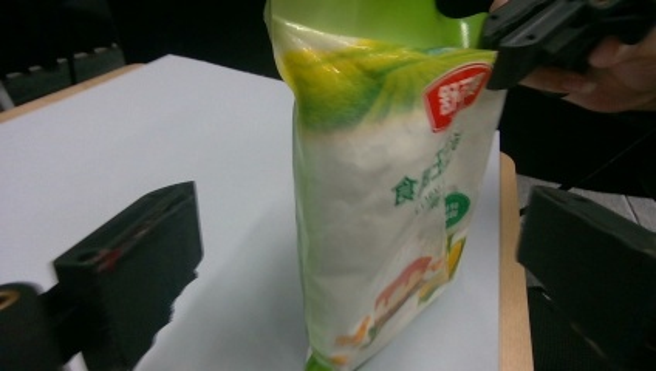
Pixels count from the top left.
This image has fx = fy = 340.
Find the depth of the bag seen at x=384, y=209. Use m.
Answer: 0.123
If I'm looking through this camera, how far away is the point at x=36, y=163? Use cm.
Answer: 31.0
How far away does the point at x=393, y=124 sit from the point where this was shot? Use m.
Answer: 0.110
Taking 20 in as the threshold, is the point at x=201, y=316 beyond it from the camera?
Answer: Nope.
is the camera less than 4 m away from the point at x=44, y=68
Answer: Yep.
